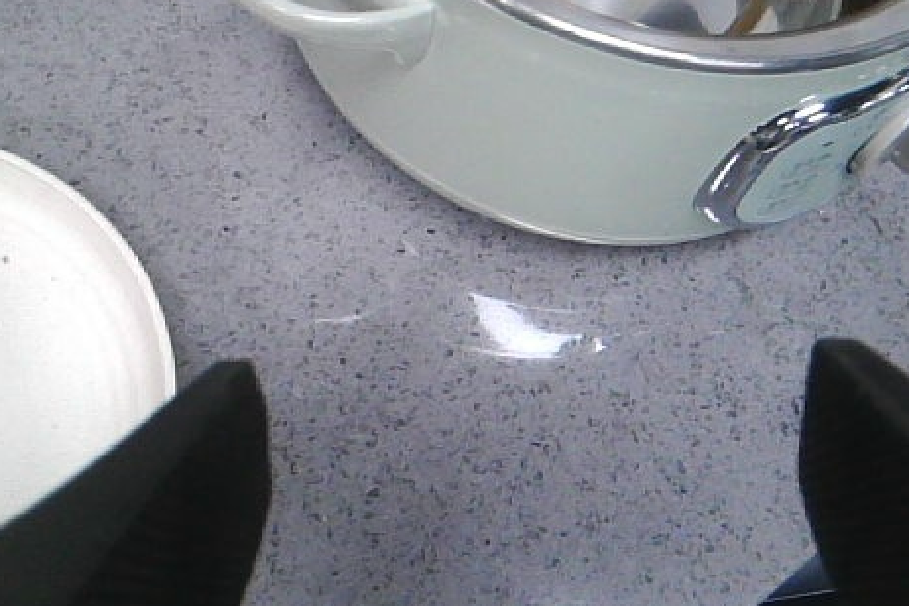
Give the distance from the end effector fingertips to the cream plate located at column 50, row 359. Answer in inches. Round it. Leave out the unit.
9
